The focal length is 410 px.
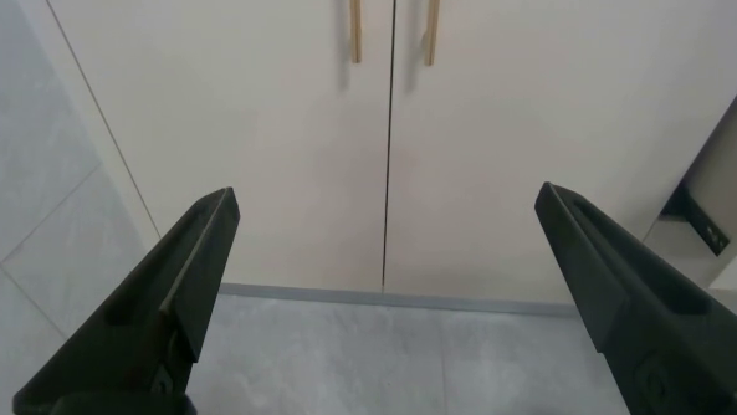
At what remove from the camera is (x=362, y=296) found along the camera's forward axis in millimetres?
801

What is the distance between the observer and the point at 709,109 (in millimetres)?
454

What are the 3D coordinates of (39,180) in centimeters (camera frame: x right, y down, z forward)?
(-39.8, -3.2, 47.4)

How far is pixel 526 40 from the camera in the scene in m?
0.413

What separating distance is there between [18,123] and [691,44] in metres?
0.719

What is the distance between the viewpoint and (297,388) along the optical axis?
0.690m

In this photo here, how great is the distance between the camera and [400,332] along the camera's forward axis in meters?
0.769

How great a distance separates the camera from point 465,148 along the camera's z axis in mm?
503

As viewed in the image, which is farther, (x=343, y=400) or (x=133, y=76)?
(x=343, y=400)

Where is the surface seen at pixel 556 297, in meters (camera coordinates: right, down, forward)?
(0.321, 0.154, 0.693)

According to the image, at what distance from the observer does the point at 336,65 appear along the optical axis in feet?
1.449

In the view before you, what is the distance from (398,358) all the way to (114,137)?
1.884 ft

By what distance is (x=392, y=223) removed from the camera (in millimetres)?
595

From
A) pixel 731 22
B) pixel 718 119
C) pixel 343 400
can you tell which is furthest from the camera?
pixel 343 400

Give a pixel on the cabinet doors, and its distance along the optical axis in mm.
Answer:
(398,126), 486 mm

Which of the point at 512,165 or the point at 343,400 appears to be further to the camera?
the point at 343,400

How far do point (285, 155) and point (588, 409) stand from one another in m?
0.644

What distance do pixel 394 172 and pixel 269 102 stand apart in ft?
0.586
